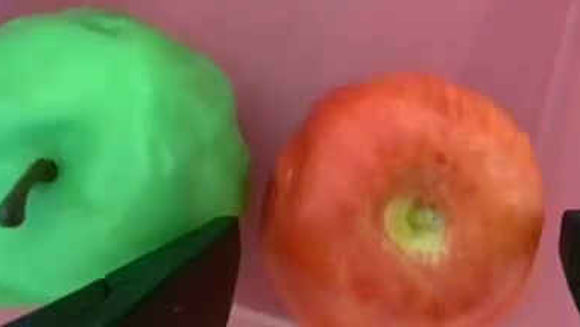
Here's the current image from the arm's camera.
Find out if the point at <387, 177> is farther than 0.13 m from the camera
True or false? false
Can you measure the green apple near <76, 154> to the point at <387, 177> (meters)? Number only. 0.062
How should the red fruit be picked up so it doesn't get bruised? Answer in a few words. Gently, by its sides
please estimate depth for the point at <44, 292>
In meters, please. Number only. 0.102
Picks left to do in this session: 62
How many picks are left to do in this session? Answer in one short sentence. There are 62 picks left to do.
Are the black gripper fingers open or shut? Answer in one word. Open
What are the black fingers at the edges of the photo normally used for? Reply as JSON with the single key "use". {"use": "gripping and picking up objects"}
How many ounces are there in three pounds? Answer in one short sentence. There are 48 ounces in three pounds.
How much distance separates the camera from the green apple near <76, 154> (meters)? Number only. 0.102
